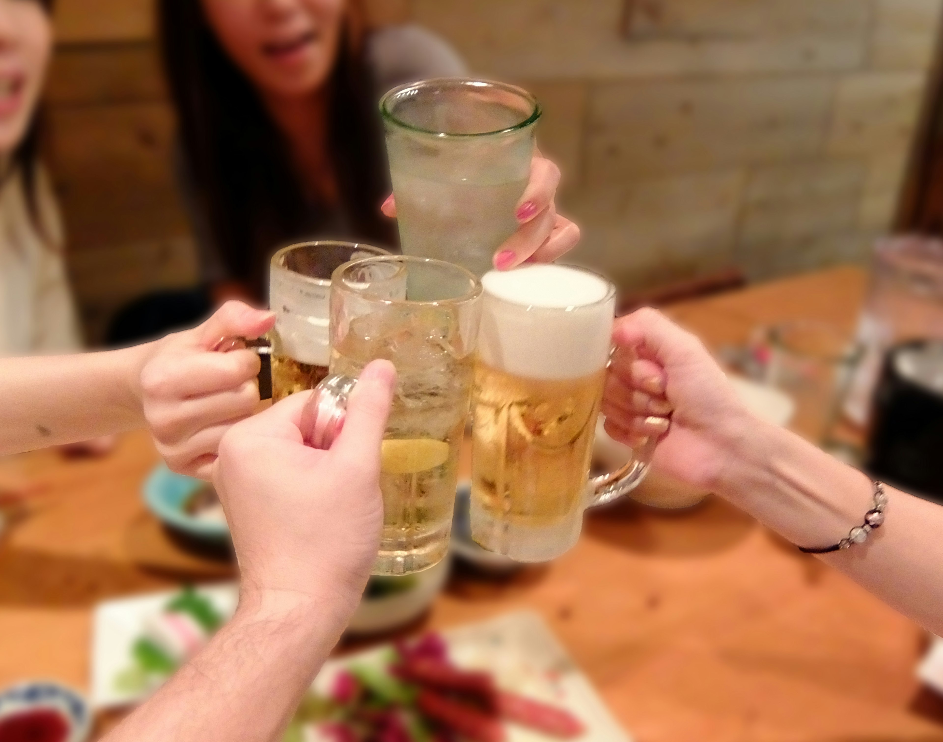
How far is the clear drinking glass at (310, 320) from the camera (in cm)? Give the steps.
Edge pixels: (355, 243), (273, 402)
Physical size ≈ 13.3 cm
Size in the image = √((355 − 273)² + (402 − 243)²) = 179 px
Focal length ≈ 830 px
Depth = focal length × physical size / size in the image = 830 × 13.3 / 179 = 61.7 cm
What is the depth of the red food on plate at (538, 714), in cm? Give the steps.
Edge pixels: (493, 699), (583, 730)
Physical size ≈ 11.7 cm
Size in the image = √((583 − 493)² + (730 − 699)²) = 95 px
Depth = focal length × physical size / size in the image = 830 × 11.7 / 95 = 102.2 cm
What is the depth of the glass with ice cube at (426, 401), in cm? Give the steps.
Edge pixels: (408, 257), (384, 574)
Physical size ≈ 22.5 cm
Size in the image = √((408 − 384)² + (574 − 257)²) = 318 px
Depth = focal length × physical size / size in the image = 830 × 22.5 / 318 = 58.7 cm
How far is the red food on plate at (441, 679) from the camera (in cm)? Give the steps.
Edge pixels: (399, 662), (494, 696)
Physical size ≈ 13.1 cm
Size in the image = √((494 − 399)² + (696 − 662)²) = 101 px
Depth = focal length × physical size / size in the image = 830 × 13.1 / 101 = 107.7 cm
